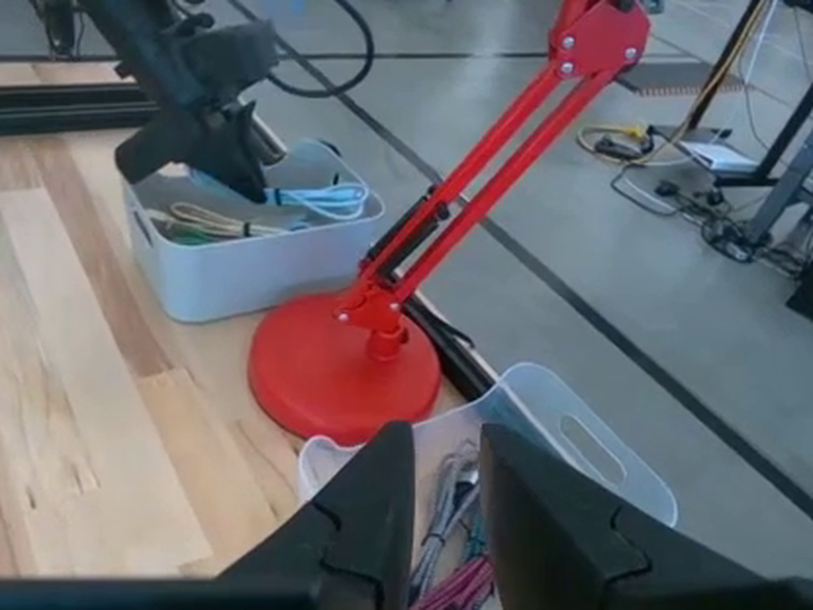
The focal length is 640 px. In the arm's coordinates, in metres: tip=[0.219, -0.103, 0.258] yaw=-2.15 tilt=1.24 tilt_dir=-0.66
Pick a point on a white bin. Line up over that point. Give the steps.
White bin: pixel (531, 403)
Spot straight below the gripper: below the picture
Offset right in the picture ≈ 0.141 m
Offset up in the picture ≈ 0.244 m
Picture right, in the arm's axes = (cos(yaw), sin(yaw)) = (cos(-2.15), sin(-2.15)) = (-0.547, -0.837)
Picture up, in the arm's axes = (-sin(yaw), cos(yaw)) = (0.837, -0.547)
Move = offset right * picture right + offset up * picture up = 0.141 * (-0.547, -0.837) + 0.244 * (0.837, -0.547) = (0.127, -0.251) m
New position = tip + move = (0.219, -0.103) + (0.127, -0.251) = (0.346, -0.354) m
Distance to move = sqrt(0.127^2 + (-0.251)^2) = 0.281 m
Lined up to begin with (within 0.02 m)? 0.281 >= 0.02, so no
